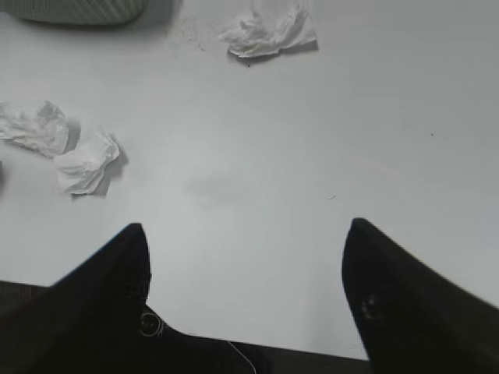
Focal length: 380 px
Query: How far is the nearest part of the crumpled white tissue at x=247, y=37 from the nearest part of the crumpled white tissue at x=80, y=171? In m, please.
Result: 0.150
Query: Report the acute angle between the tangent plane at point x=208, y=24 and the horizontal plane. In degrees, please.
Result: 0
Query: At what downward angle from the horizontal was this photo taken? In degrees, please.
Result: 76
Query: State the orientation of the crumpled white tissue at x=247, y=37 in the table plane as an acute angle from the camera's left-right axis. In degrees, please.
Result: 12
